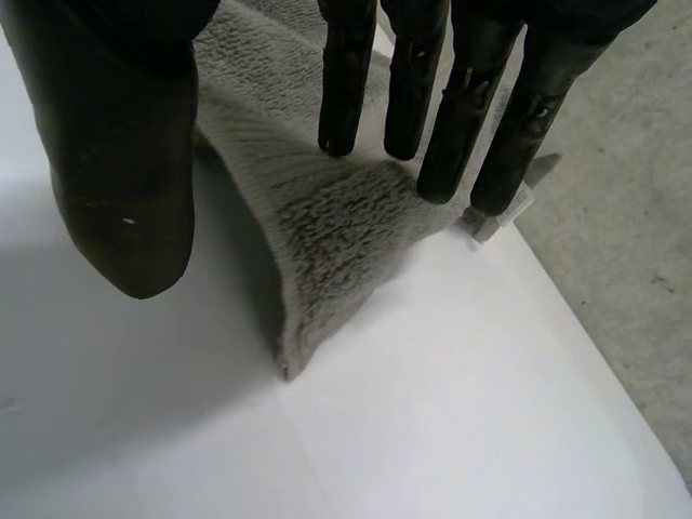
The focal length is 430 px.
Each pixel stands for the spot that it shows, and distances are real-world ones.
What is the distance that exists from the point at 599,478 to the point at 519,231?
0.329 meters

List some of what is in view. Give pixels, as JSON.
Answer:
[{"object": "small tag", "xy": [503, 216]}, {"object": "towel", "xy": [336, 239]}]

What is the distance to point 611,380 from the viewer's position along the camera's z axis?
1.731 ft

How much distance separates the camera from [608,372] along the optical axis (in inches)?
21.18

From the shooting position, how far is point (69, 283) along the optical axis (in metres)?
0.186

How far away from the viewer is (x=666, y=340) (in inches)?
20.67

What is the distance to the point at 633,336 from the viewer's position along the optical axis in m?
0.544

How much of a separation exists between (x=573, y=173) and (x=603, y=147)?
4.5 cm

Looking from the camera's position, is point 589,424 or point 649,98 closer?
point 589,424

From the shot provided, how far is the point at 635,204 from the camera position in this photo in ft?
1.727

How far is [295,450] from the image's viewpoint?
200 mm

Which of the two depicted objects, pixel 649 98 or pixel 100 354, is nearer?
pixel 100 354

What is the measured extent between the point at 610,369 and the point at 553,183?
0.255 m

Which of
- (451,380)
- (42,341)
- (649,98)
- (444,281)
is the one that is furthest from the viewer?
(649,98)

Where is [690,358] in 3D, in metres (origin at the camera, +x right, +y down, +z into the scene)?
(0.425, 0.125, 0.514)

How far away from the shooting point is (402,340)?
287 millimetres

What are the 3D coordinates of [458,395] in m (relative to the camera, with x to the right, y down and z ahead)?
(0.080, 0.096, 0.292)

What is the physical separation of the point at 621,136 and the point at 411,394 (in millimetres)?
465
